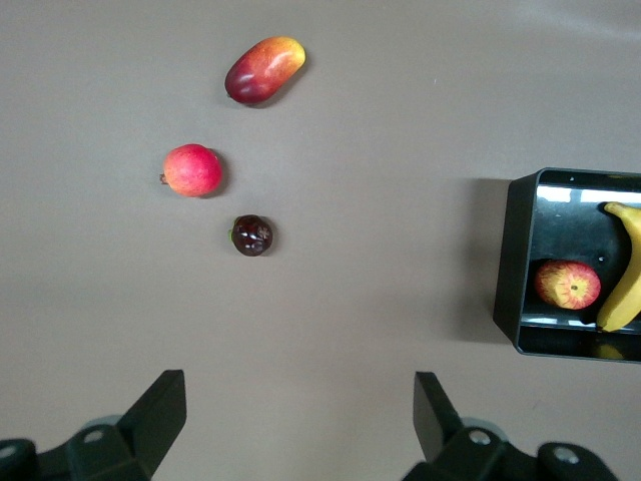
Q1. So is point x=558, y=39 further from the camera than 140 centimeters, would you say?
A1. No.

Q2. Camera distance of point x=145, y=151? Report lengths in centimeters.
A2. 60.1

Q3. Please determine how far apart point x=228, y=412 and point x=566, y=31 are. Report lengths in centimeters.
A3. 77.8

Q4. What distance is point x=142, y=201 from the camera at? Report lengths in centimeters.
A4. 61.0

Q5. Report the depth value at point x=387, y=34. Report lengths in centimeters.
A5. 56.5

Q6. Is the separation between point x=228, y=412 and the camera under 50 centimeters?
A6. No.

